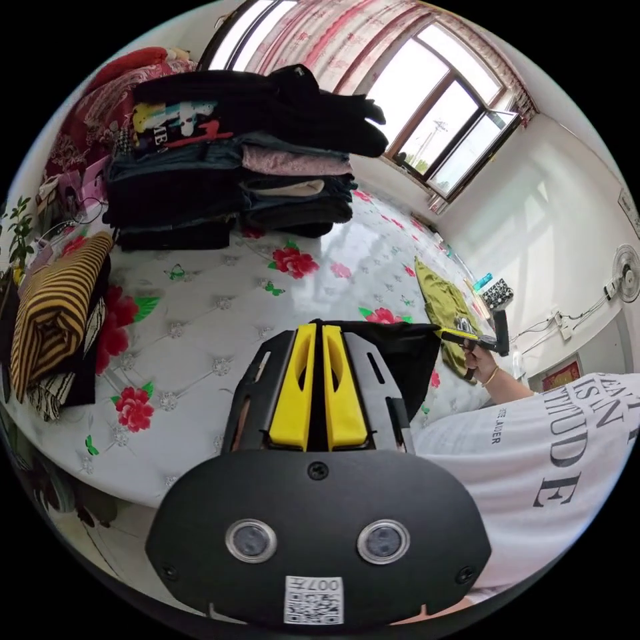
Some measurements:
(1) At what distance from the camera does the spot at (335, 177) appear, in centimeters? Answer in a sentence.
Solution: The distance between the lens and the spot at (335, 177) is 39.1cm.
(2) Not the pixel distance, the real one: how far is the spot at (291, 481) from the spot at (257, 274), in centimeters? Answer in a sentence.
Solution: From the spot at (291, 481) to the spot at (257, 274) it is 42.0cm.
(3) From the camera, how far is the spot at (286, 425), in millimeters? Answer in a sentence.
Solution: In camera coordinates, the spot at (286, 425) has a depth of 63mm.
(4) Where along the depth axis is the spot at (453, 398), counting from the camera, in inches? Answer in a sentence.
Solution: The camera is separated from the spot at (453, 398) by 18.5in.
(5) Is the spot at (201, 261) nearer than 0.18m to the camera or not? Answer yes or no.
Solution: No.
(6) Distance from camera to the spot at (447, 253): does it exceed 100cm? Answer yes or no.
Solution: Yes.
